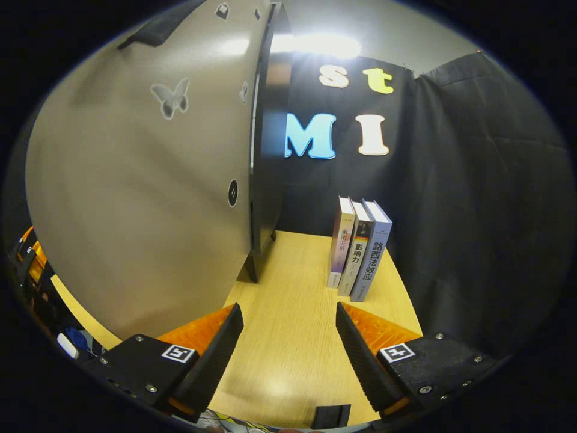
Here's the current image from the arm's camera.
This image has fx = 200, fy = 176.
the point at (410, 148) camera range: 78cm
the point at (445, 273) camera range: 58cm
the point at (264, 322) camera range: 37cm
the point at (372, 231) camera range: 34cm
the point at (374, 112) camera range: 84cm
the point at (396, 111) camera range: 81cm
